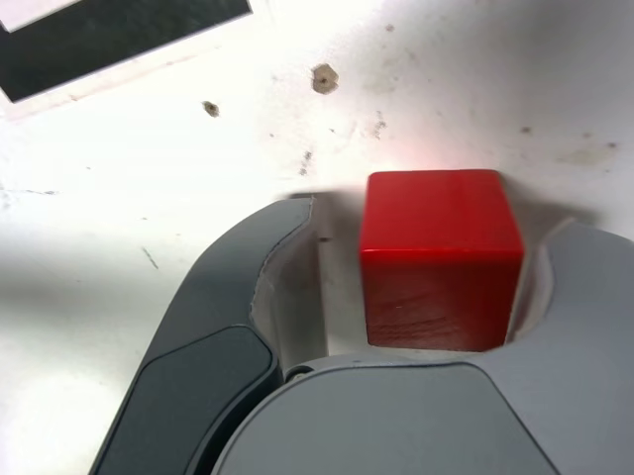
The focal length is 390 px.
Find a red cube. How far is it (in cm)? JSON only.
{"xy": [441, 257], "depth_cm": 9.2}
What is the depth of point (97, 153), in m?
0.145
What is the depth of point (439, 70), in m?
0.106
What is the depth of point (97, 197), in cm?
15.8
